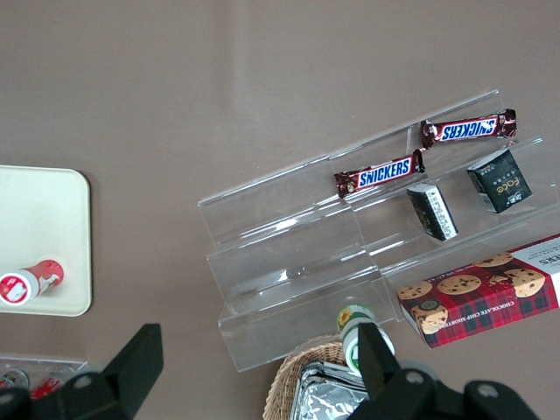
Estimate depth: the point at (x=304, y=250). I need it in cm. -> 55.7 cm
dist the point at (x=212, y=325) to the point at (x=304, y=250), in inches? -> 8.4 in
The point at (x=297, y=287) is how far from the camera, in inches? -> 21.4 in
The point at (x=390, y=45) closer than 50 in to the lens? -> yes
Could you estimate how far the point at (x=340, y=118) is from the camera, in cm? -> 55.7 cm
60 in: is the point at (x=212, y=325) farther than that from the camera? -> no
